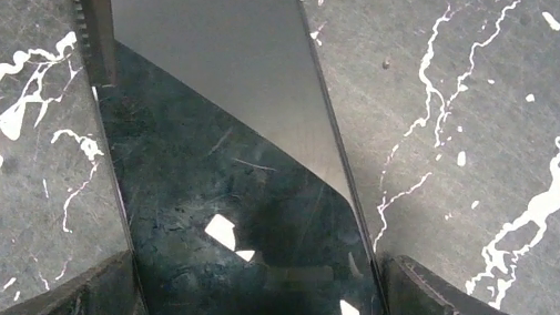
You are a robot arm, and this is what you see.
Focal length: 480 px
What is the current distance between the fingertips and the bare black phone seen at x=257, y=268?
0.002 m
